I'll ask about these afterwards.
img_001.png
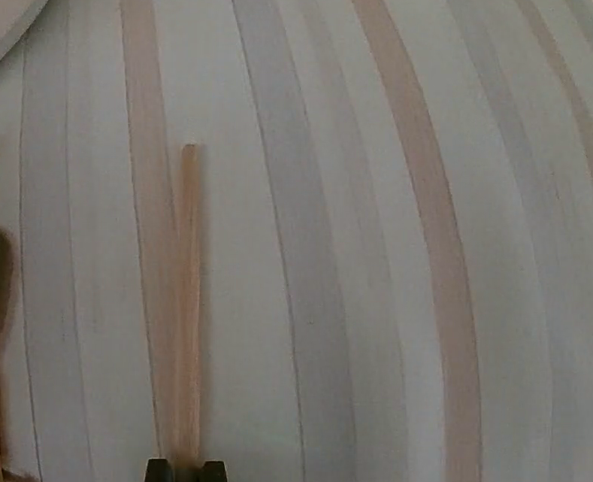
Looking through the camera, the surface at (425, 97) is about 146 millimeters away.
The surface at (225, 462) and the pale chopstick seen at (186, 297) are 45 millimeters apart.
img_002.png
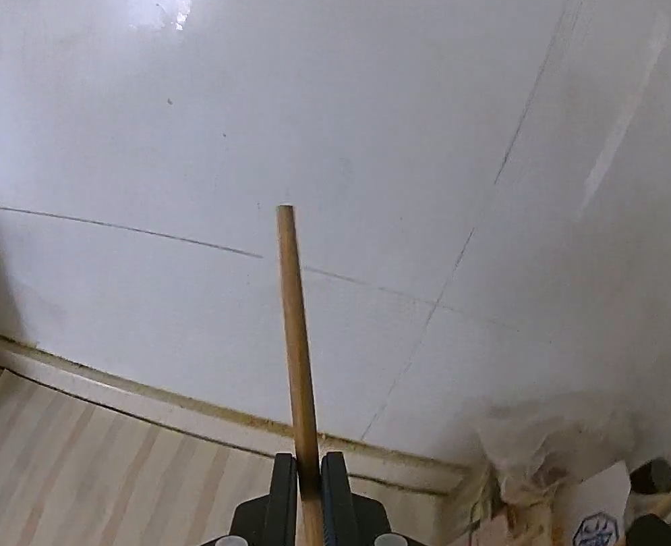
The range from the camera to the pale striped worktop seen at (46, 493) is 287 millimeters.
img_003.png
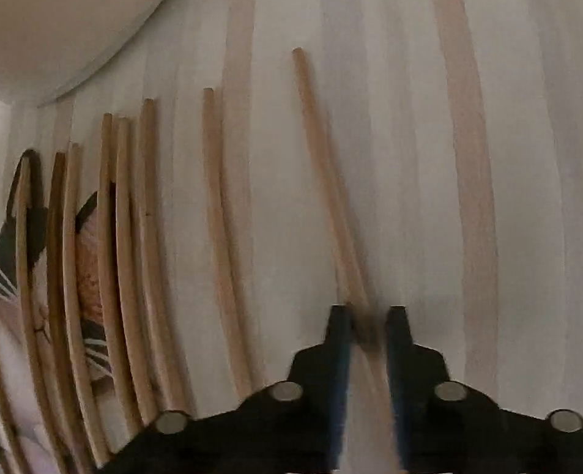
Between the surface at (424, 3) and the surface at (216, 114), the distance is 93 millimeters.
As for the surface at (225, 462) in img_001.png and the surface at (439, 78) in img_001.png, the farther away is the surface at (439, 78) in img_001.png.
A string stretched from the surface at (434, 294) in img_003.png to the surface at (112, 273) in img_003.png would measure 130 millimeters.
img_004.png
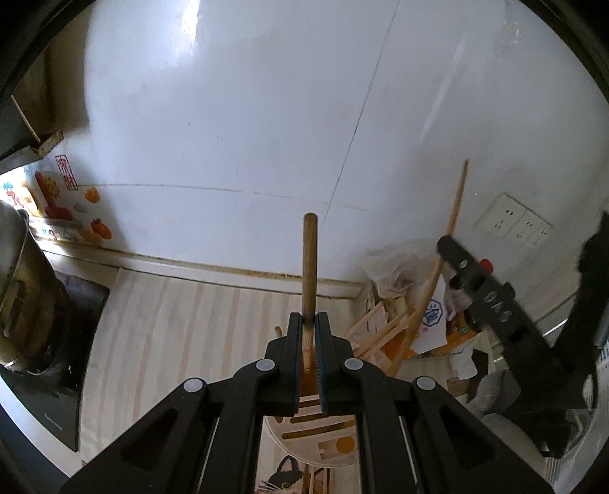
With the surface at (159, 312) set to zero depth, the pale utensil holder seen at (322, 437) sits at -224 millimeters.
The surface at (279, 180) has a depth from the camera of 279 millimeters.
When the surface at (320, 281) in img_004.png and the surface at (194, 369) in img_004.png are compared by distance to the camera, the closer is the surface at (194, 369) in img_004.png.
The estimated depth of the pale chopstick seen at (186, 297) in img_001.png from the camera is 120 millimeters.
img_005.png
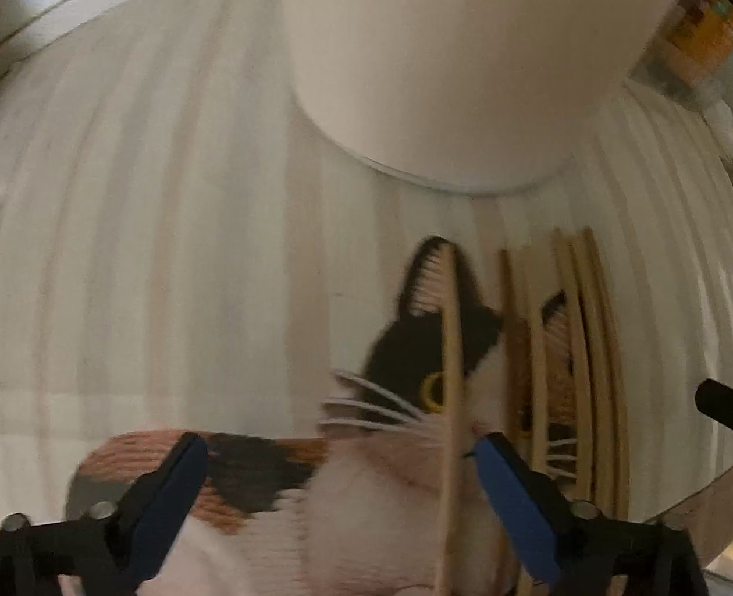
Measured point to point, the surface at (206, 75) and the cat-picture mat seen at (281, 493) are 226 millimeters apart.
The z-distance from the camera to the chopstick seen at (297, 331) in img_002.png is 127 millimeters.
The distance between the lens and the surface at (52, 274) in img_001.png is 119 millimeters.
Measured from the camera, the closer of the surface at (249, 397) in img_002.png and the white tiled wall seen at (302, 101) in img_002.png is the white tiled wall seen at (302, 101) in img_002.png.
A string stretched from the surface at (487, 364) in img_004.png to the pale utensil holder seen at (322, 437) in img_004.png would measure 548 millimeters.
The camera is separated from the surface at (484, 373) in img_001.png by 124 millimeters.
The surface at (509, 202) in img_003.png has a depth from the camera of 119 millimeters.
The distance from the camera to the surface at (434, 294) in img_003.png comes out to 125 millimeters.
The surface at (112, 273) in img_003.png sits 150 millimeters from the camera.
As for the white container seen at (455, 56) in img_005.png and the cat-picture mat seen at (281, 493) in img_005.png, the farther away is the cat-picture mat.
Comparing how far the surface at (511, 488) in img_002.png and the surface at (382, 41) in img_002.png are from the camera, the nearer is the surface at (382, 41) in img_002.png.
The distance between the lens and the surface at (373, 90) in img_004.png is 182 millimeters.
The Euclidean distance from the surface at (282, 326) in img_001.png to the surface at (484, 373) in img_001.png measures 61 millimeters.
